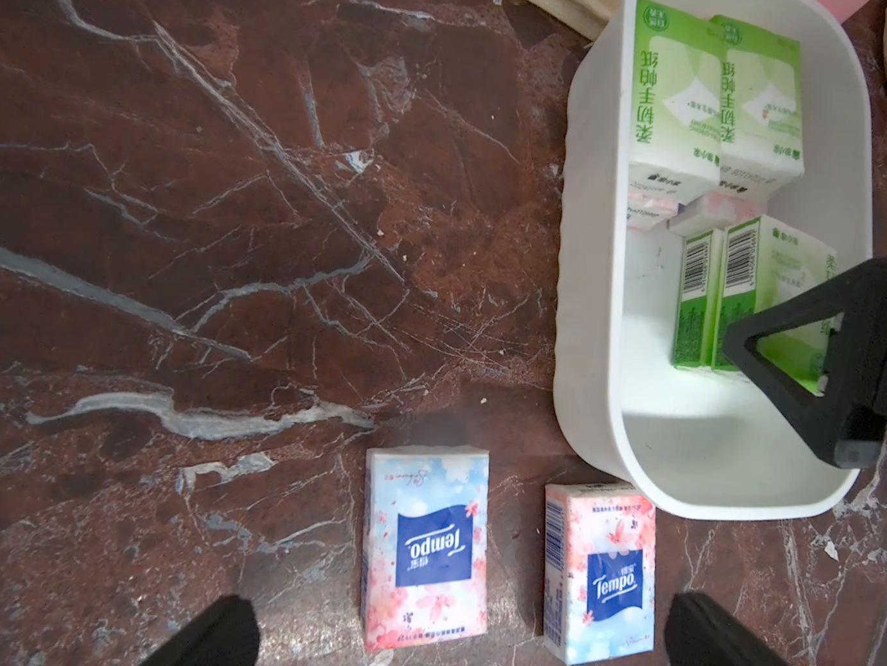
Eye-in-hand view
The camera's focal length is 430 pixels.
(1) Compute the lateral displacement of the storage box near (563, 361) from the center of the fingertips. [metres] Reply in plain English.
Solution: 0.051 meters to the right or so.
(2) Along the approach direction, how far is the storage box near (563, 361) past the fingertips in metres? Reply in plain English.
Solution: 0.130 meters more.
